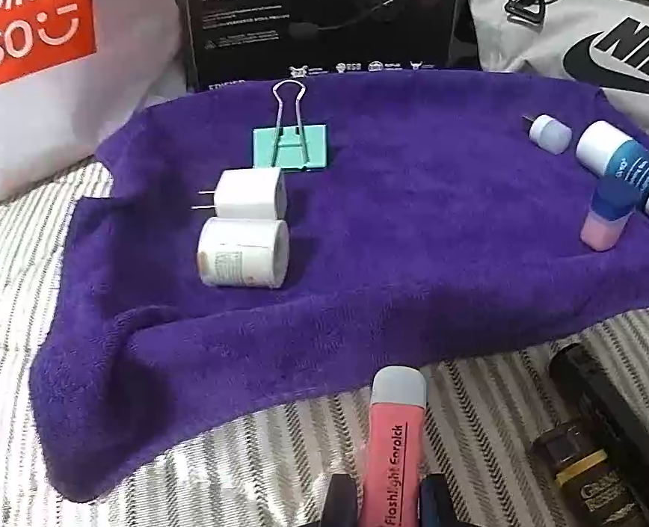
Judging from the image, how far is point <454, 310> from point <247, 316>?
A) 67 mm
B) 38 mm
A
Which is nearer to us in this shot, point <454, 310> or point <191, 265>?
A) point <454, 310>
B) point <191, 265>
A
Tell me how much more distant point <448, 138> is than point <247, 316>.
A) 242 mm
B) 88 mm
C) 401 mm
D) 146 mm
D
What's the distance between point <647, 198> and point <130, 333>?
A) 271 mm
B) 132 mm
A
